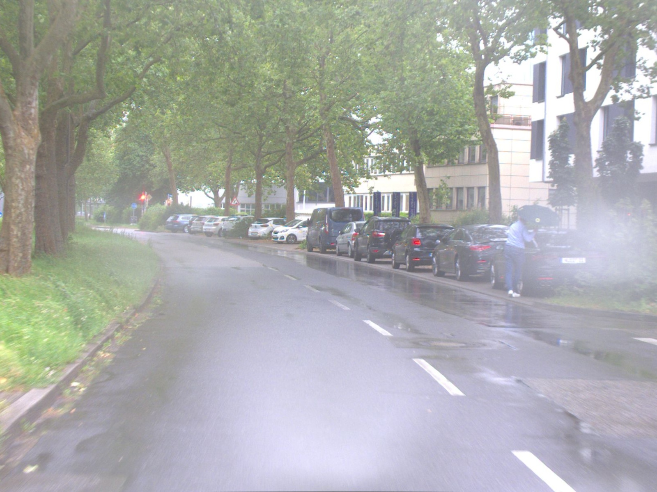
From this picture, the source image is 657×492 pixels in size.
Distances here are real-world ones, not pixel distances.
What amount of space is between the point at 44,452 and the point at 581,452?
355 cm

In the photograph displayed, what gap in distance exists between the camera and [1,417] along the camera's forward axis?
29.0 ft

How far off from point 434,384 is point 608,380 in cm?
184

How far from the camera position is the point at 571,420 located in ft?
35.8

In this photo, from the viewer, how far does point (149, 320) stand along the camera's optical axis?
2003cm

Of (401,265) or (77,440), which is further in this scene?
(401,265)

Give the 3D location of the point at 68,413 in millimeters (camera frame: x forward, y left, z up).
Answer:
(10966, 2029, -1301)

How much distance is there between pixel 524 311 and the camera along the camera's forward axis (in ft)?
93.4

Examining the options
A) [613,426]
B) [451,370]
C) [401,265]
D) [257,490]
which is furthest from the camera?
[401,265]

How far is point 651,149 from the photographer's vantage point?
174 feet

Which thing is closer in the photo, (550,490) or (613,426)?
(550,490)

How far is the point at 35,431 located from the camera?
32.8 feet

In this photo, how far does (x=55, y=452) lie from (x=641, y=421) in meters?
4.65

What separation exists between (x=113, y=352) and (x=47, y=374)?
333 cm

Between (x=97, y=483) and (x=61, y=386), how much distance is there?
11.6ft

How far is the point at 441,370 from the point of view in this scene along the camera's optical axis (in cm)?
1422

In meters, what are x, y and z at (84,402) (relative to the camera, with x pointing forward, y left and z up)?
(11.68, 2.03, -1.29)

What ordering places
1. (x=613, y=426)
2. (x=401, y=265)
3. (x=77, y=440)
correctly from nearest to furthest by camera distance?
(x=77, y=440)
(x=613, y=426)
(x=401, y=265)

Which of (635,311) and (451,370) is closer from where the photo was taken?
(451,370)

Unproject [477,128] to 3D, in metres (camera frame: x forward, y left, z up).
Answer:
(54.43, -5.78, 4.51)

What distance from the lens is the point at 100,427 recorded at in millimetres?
10328

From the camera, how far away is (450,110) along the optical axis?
55.6 metres

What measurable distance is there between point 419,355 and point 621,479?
720cm
